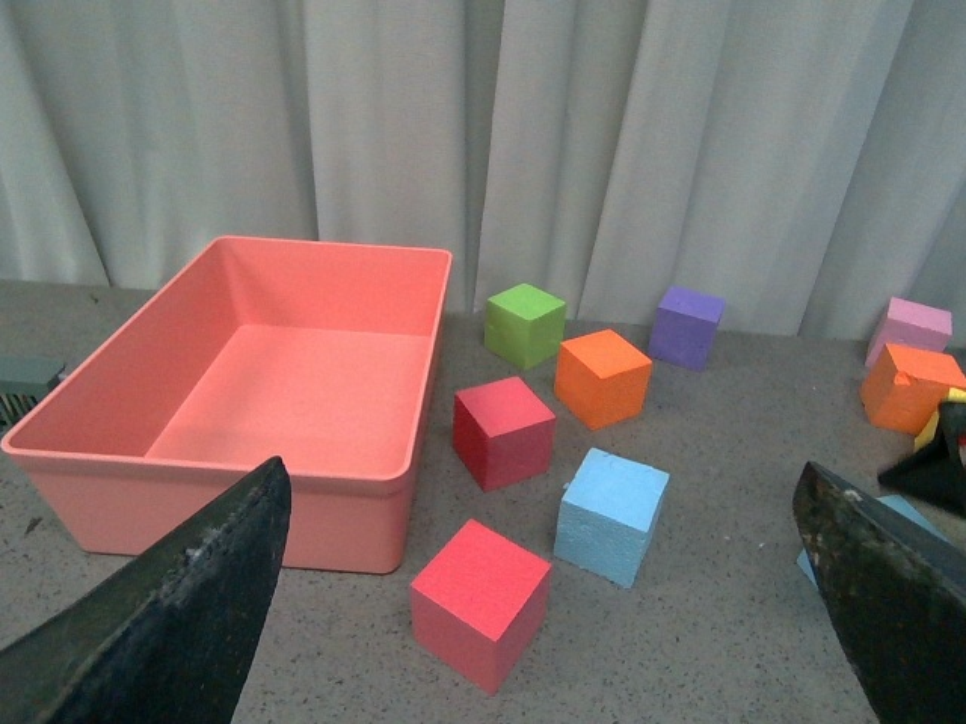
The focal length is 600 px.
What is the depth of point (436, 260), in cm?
61.2
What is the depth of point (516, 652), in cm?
35.6
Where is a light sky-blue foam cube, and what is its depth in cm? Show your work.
Location: (612, 501)
Edges: (587, 569), (629, 461)
Span in the image = sqrt((629 - 587)^2 + (569 - 461)^2) = 116 px
Actual span: about 8.1 cm
Depth = focal length * actual span / span in the image = 600 * 8.1 / 116 = 41.9 cm
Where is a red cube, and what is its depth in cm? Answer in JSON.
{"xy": [504, 426], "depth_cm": 45.8}
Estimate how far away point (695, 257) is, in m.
0.682
